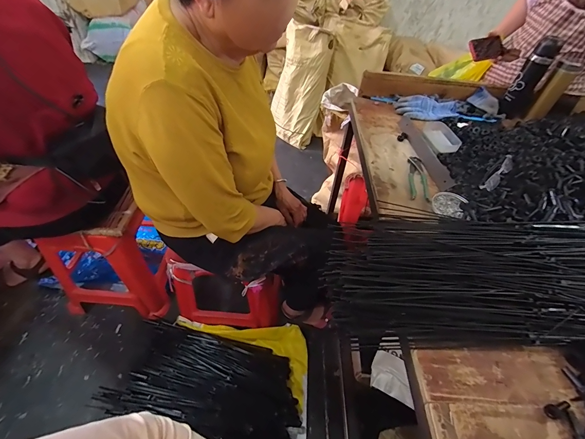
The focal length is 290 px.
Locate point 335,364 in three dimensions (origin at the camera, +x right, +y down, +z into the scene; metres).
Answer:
(0.162, 0.541, 1.103)

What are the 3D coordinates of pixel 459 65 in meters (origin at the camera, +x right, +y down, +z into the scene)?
(0.656, -0.607, 1.159)

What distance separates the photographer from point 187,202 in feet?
1.949

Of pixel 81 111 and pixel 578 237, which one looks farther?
pixel 81 111

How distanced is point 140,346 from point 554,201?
130.5 centimetres

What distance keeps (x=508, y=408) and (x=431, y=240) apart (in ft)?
0.890

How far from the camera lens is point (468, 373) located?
17.47 inches

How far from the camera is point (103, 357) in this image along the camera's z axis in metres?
1.088

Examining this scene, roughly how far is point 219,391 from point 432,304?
2.631 feet

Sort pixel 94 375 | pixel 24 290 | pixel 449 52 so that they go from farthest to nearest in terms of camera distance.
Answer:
pixel 449 52 → pixel 24 290 → pixel 94 375

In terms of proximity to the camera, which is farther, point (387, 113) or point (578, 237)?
point (387, 113)

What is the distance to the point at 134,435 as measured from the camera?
0.333 metres

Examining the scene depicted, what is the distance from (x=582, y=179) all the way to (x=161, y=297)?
1.372 meters

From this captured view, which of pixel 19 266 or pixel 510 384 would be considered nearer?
pixel 510 384

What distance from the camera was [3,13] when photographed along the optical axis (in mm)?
579

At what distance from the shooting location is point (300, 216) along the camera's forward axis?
2.905 feet

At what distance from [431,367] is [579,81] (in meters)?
1.082

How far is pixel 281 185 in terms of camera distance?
886 millimetres

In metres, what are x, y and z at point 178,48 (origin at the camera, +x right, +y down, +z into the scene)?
(-0.176, -0.265, 0.456)

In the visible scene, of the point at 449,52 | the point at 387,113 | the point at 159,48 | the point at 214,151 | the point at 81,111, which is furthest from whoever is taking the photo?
the point at 449,52

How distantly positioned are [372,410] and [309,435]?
0.230 metres

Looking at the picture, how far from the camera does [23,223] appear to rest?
76.5cm

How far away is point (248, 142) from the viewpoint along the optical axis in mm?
595
